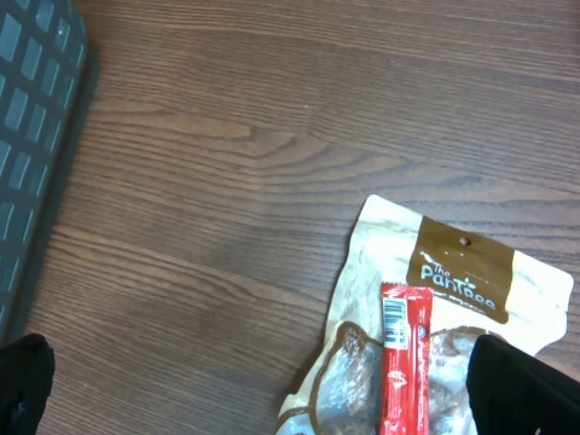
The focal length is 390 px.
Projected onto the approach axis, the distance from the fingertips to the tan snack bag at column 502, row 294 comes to 0.150 m.
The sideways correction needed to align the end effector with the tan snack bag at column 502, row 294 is 0.171 m right.
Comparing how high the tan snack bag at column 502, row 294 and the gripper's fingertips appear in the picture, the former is higher.
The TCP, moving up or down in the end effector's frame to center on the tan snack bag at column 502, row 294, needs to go 0.094 m down.
